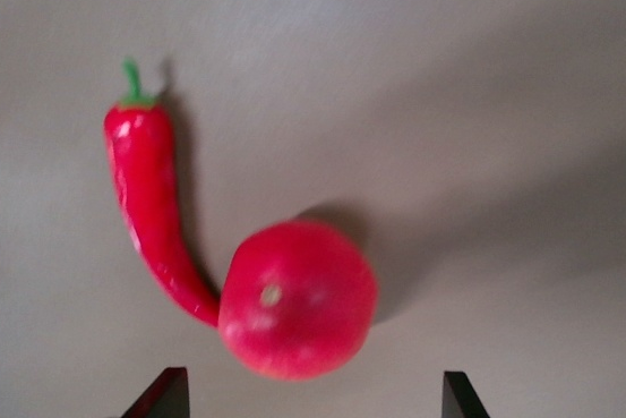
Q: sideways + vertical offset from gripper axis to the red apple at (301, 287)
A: left by 0.3 in; up by 1.1 in
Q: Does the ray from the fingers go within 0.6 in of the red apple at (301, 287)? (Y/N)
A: N
